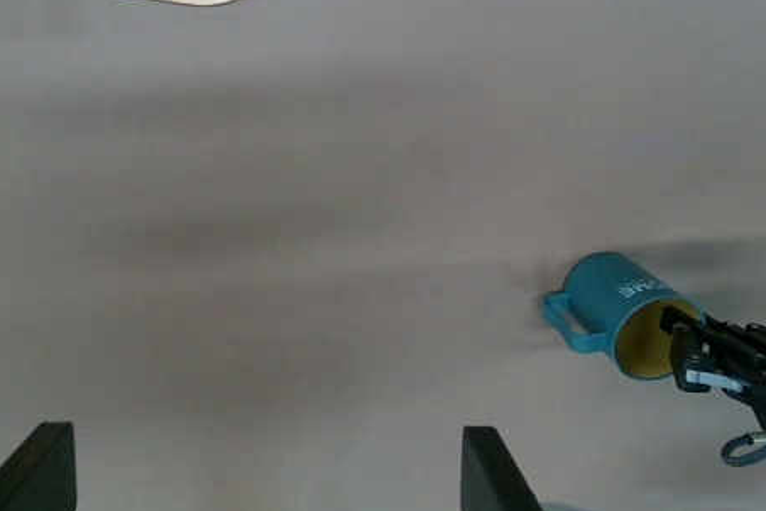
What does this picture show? A mug with a teal outside and a yellow inside lies on its side on a plain greyish surface, with a black mechanical device reaching into its opening and two dark gripper fingers at the bottom edge.
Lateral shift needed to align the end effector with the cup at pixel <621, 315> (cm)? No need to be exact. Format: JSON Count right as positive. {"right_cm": 26}
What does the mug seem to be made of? It seems to be made of glazed ceramic.
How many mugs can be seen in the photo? There is one mug.
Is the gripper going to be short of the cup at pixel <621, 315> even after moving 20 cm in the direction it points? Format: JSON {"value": true}
